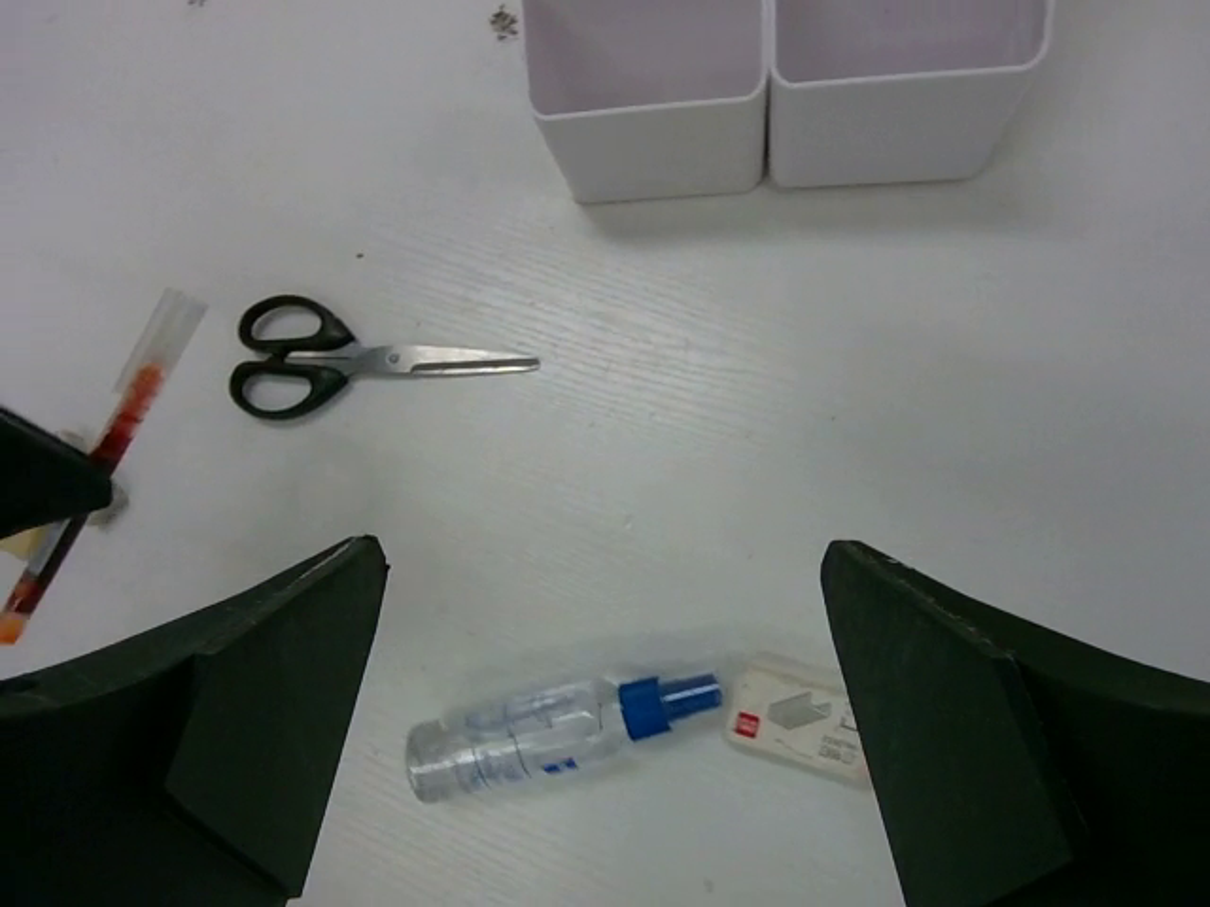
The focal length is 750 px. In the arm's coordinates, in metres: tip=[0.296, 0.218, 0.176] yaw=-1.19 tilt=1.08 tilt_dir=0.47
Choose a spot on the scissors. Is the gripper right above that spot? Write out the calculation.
Scissors: pixel (326, 358)
Where the gripper would land: (675, 586)
Error right in the image ≈ -0.170 m
Error up in the image ≈ 0.112 m
Image right, in the arm's axes = (cos(yaw), sin(yaw)) = (cos(-1.19), sin(-1.19)) = (0.372, -0.928)
Image up, in the arm's axes = (-sin(yaw), cos(yaw)) = (0.928, 0.372)
Move = error right × image right + error up × image up = -0.170 × (0.372, -0.928) + 0.112 × (0.928, 0.372) = (0.041, 0.199) m
Goal = tip + move = (0.296, 0.218) + (0.041, 0.199) = (0.337, 0.417) m
Distance to move = √(0.041² + 0.199²) = 0.203 m
Lined up (within 0.02 m)? 0.203 ≥ 0.02, so no
